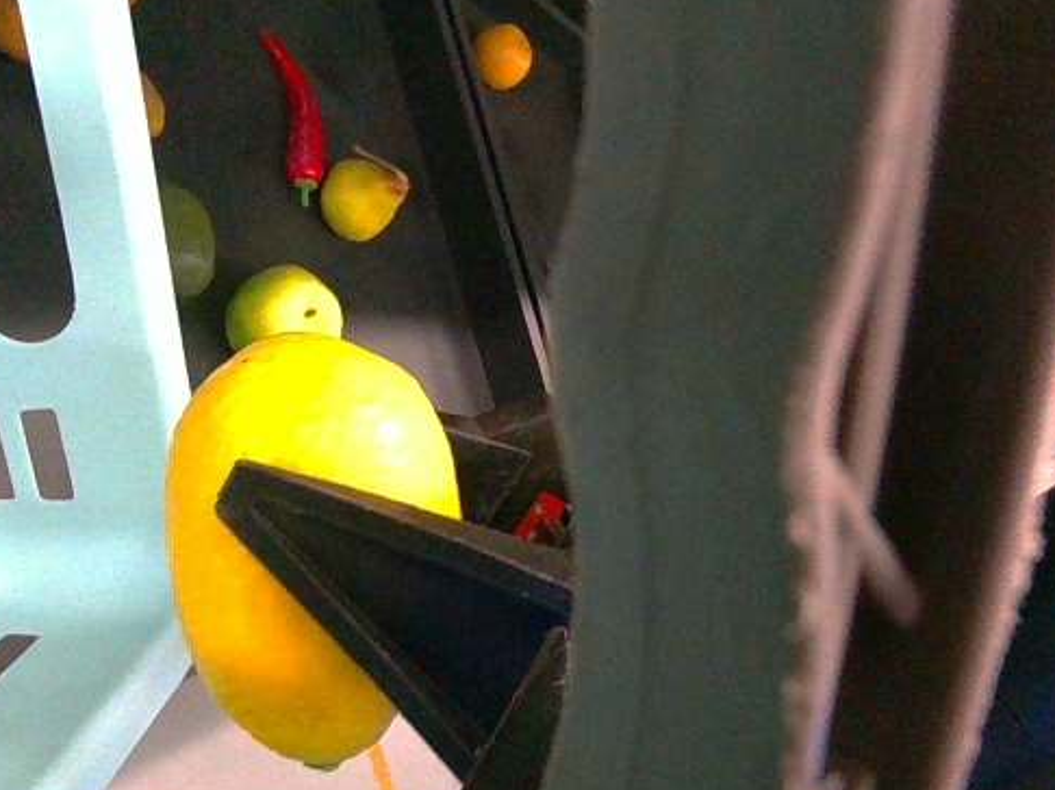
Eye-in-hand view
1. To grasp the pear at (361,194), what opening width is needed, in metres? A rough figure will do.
~0.07 metres
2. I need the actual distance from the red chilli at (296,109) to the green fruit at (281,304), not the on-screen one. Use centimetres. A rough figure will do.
~24 centimetres
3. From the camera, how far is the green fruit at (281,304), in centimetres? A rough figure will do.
~62 centimetres
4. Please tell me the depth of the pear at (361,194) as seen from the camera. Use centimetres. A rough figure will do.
~76 centimetres
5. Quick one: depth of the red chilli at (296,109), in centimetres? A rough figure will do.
~75 centimetres
